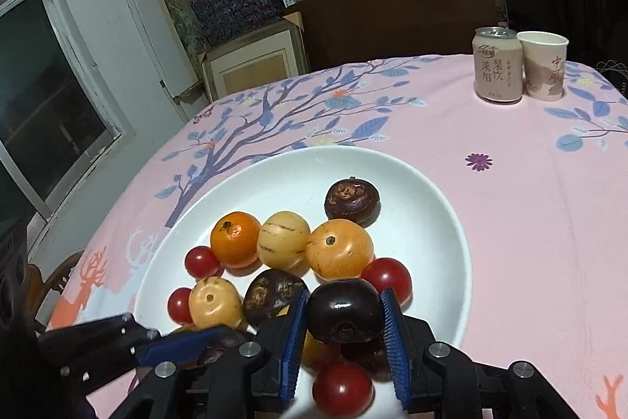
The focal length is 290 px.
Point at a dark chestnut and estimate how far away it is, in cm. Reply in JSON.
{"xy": [343, 310], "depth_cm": 10.7}
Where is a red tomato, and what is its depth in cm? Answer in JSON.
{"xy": [343, 388], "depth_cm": 11.8}
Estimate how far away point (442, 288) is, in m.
0.153
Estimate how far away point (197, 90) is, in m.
1.359
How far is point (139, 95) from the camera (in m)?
1.045
